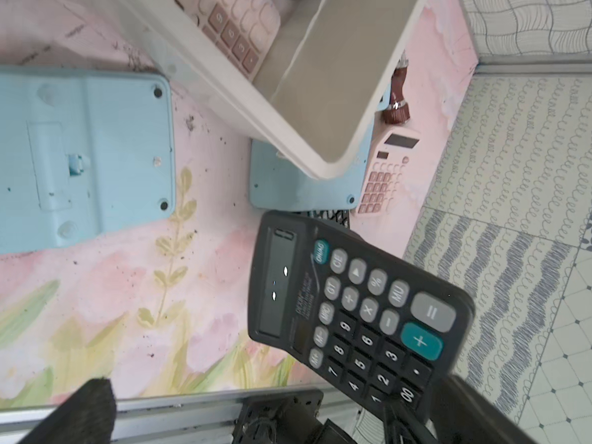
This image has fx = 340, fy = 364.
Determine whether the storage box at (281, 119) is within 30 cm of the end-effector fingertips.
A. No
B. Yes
B
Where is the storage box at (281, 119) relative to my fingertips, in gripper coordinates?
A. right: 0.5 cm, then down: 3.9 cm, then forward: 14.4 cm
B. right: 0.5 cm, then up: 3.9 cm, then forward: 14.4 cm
B
